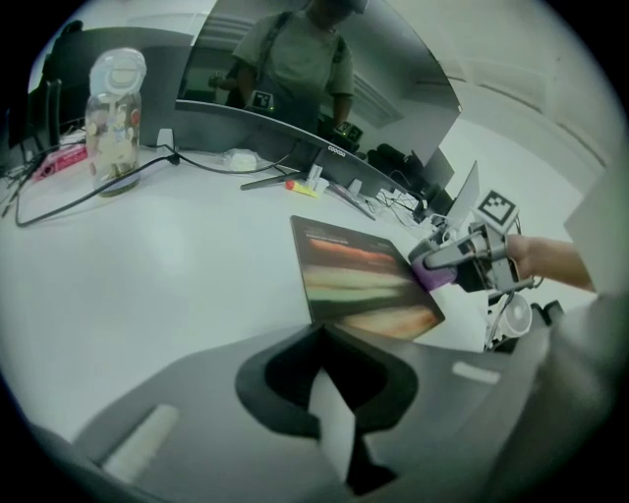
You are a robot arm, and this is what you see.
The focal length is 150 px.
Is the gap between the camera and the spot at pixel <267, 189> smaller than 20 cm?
no

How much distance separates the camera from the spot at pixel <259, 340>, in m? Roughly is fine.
about 0.09 m

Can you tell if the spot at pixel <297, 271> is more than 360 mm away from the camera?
no

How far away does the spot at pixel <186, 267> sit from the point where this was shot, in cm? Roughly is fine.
about 10 cm

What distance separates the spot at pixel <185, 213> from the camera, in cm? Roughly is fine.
about 14 cm

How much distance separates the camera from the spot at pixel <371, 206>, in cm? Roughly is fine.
about 49 cm

